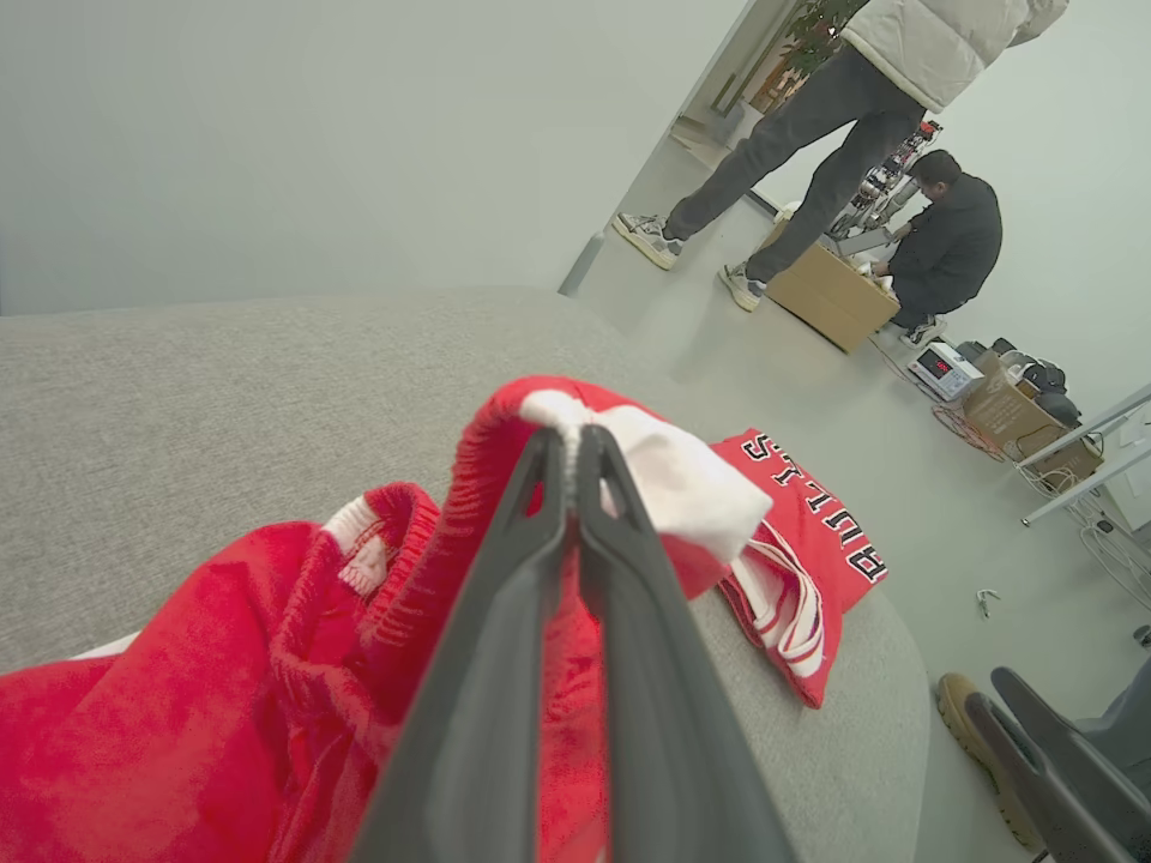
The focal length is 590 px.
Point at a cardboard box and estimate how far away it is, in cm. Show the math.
Location: (820, 289)
Endpoints: (812, 326), (853, 269)
Size in pixels = √((853 - 812)² + (326 - 269)²) = 70 px
Real size ≈ 29.1 cm
Distance from the camera = focal length · real size / size in pixels = 590 · 29.1 / 70 = 245.3 cm
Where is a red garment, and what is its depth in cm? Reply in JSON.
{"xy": [271, 720], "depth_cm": 16.8}
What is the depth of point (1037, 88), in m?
2.85
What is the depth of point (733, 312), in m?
2.29
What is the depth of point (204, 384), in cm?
27.7
